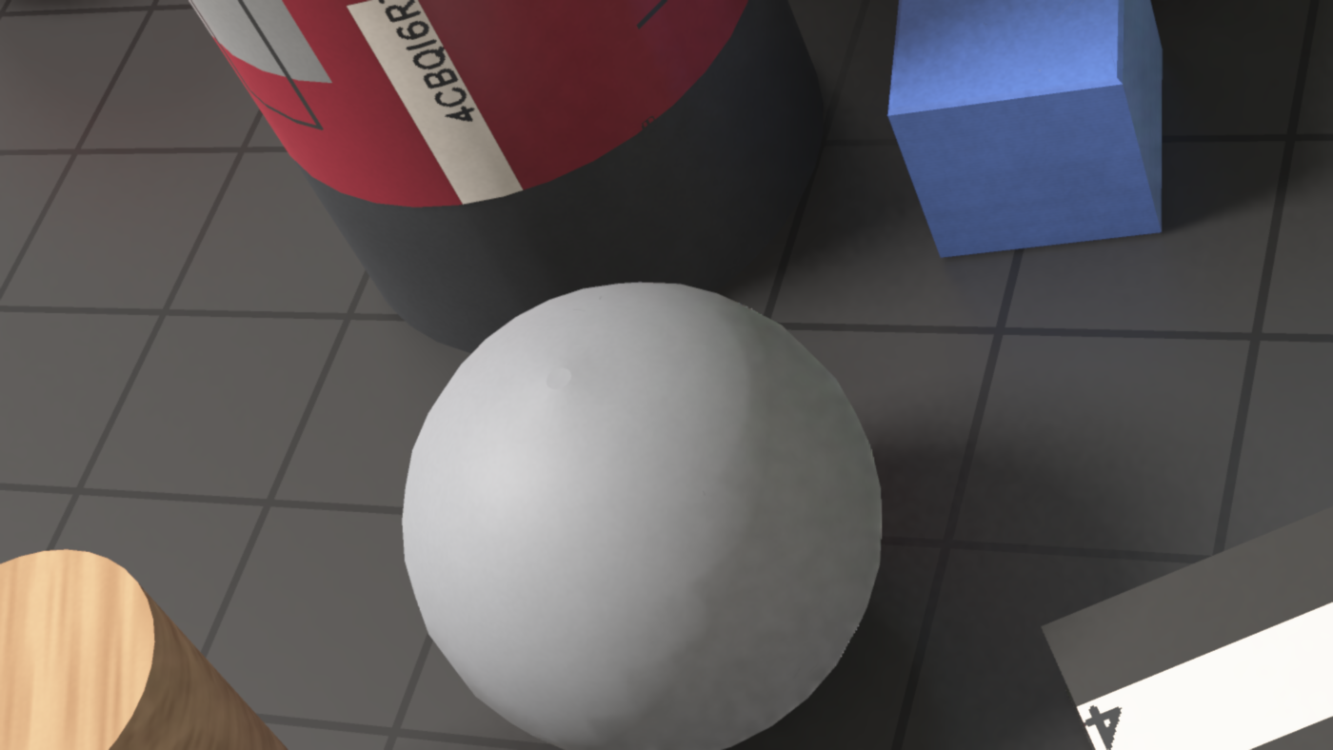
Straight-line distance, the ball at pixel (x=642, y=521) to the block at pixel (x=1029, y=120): 4 inches.
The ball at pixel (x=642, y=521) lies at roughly 12 inches from the camera.
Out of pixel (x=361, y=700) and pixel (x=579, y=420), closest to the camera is pixel (x=579, y=420).
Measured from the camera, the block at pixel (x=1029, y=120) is 14 inches away.
